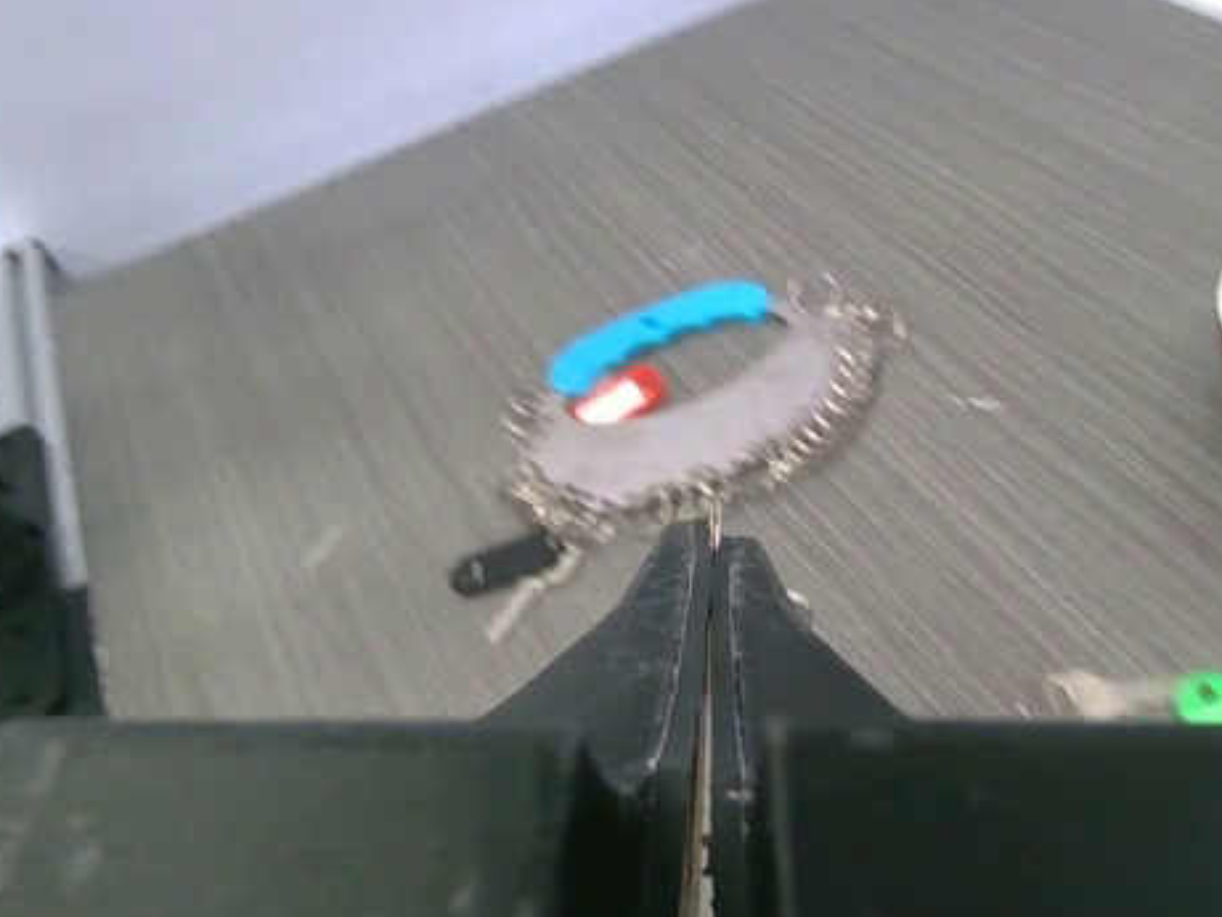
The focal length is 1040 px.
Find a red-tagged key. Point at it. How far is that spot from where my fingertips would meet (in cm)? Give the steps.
Where the fingertips would meet: at (708, 564), depth ≈ 14.9 cm
Red-tagged key: at (632, 393), depth ≈ 48.0 cm
Ahead = object depth - fingertip depth = 48.0 - 14.9 = 33.1 cm
Right of the fingertips ≈ -4.1 cm
Down from the fingertips ≈ -3.9 cm
Straight-line distance = √(ahead² + right² + down²) = √(33.1² + (-4.1)² + (-3.9)²) = 33.6 cm
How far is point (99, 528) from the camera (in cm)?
48.5
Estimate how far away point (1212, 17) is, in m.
0.658
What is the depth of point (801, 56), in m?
0.691
